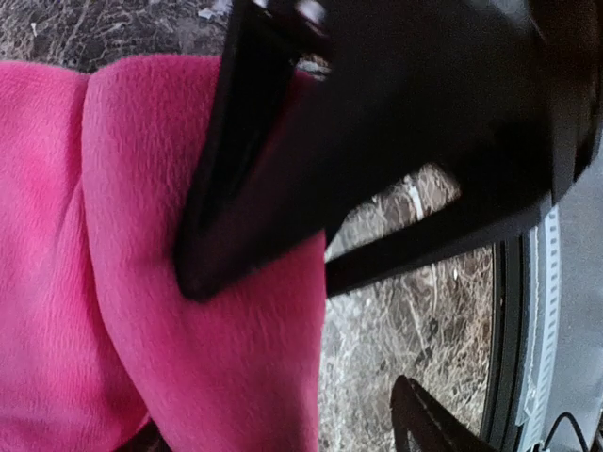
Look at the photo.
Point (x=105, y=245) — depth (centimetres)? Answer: About 7 cm from the camera.
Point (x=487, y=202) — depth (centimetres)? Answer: About 7 cm from the camera.
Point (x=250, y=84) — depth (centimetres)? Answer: About 7 cm from the camera.
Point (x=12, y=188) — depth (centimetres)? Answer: About 7 cm from the camera.
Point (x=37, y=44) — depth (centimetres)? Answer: About 9 cm from the camera.
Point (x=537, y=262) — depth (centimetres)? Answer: About 21 cm from the camera.
